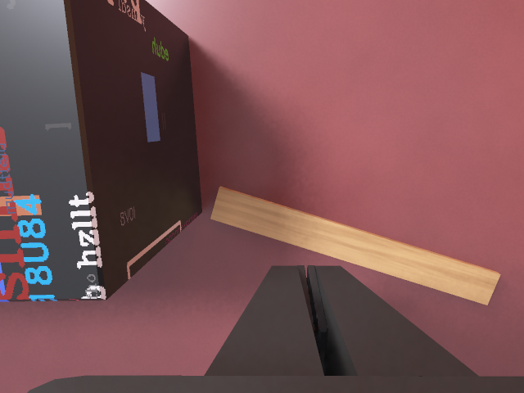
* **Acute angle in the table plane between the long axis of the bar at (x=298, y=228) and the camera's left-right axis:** 17°
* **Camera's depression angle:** 79°
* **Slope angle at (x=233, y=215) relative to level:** 0°
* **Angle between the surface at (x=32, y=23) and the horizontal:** 0°
